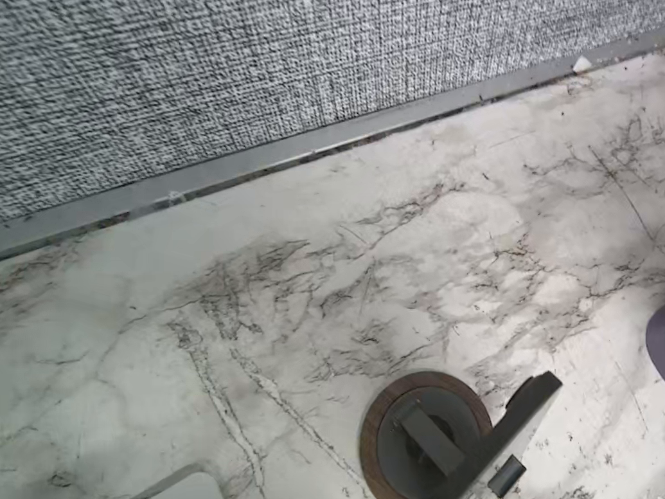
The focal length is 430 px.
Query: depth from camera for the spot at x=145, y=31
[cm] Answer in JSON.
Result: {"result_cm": 33.2}
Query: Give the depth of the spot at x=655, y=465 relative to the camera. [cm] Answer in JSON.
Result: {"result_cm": 25.7}
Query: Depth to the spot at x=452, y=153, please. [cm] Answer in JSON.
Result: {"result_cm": 38.3}
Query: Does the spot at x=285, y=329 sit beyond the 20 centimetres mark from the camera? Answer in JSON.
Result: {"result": true}
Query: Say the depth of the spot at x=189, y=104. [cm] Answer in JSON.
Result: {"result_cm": 37.9}
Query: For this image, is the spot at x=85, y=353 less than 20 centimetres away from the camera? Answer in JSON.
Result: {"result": false}
